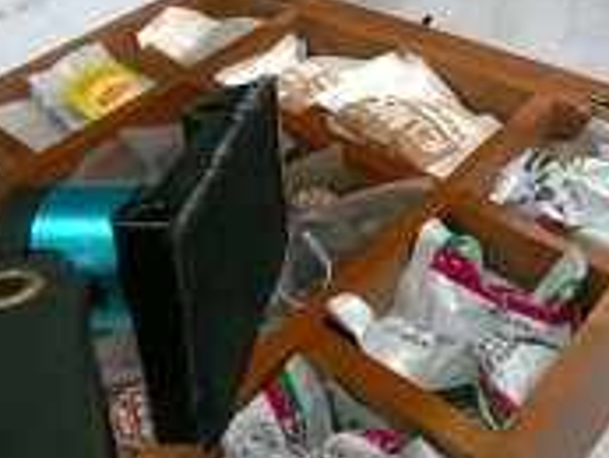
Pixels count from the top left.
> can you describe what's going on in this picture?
a divided box holds small packets and clear bags sorted into compartments. a black gripper with a shiny blue part reaches in from the left, blocking some of the view. the surface behind the box is pale.
> Need depth of the surface at 68,199 from the camera.
approx. 9.2cm
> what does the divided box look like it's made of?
brown wood
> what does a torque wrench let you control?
it lets you control how tightly a bolt or nut is turned.
> How much is the distance from the surface at 332,40 to the green-and-red foil packets at 466,297?
approx. 15.6cm
> Distance of the green-and-red foil packets at 466,297 from the lens?
approx. 20.4cm
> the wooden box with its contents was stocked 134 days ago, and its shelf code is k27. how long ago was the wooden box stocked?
it was stocked 134 days ago.
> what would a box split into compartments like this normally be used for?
sorting and storing small items
> the surface at 220,350 further than 6cm from cam
Return a boolean.
true
